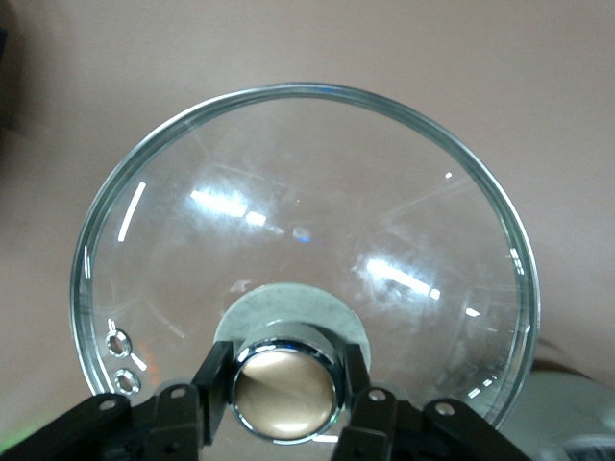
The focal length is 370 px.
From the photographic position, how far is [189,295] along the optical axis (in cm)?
19.5

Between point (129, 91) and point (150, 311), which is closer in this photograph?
point (150, 311)

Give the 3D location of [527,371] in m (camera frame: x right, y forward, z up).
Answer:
(0.109, 0.185, -0.069)

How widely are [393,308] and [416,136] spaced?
0.302 ft

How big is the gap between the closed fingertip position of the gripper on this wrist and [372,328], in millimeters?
63

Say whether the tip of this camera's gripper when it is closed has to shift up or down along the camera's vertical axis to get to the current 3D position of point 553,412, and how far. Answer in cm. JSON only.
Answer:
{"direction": "down", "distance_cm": 13.2}

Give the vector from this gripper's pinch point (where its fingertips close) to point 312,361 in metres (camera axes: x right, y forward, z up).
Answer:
(0.011, -0.031, 0.017)

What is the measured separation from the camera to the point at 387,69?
0.439 meters

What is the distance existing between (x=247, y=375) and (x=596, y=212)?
472 mm

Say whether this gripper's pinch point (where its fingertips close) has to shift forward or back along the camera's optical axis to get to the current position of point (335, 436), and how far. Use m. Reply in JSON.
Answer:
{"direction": "forward", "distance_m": 0.024}

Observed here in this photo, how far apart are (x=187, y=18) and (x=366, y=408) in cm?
50.4

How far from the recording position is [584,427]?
37.6cm

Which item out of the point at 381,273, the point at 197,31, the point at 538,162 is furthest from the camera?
the point at 197,31

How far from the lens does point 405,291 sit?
0.201m

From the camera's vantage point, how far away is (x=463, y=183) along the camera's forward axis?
0.176 m

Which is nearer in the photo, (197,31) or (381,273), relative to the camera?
(381,273)

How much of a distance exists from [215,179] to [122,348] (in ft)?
0.337

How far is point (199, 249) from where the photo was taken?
192 mm

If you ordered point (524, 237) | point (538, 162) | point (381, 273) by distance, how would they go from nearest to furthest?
point (524, 237) < point (381, 273) < point (538, 162)

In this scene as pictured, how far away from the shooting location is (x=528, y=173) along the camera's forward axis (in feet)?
1.429

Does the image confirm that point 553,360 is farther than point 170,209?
Yes

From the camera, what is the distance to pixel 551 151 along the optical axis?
1.407 ft

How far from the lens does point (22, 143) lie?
0.515 meters

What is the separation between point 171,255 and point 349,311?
97 millimetres

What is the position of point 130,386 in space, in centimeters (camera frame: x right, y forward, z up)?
(-9.7, 19.8, -8.2)

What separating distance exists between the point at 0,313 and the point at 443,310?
658 mm

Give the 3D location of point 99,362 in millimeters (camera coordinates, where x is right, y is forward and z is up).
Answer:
(-112, 197, -68)
